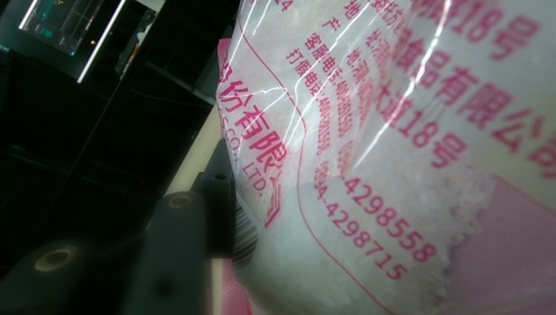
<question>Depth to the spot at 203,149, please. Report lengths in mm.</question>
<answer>About 460 millimetres.</answer>
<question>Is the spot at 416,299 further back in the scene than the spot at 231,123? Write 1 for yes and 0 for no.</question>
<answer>0</answer>
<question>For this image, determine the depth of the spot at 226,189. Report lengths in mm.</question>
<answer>About 85 millimetres.</answer>
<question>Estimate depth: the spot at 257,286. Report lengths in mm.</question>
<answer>About 78 millimetres.</answer>
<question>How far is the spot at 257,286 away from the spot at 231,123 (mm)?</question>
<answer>About 54 millimetres.</answer>
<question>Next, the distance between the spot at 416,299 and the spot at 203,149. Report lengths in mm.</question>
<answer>About 430 millimetres.</answer>
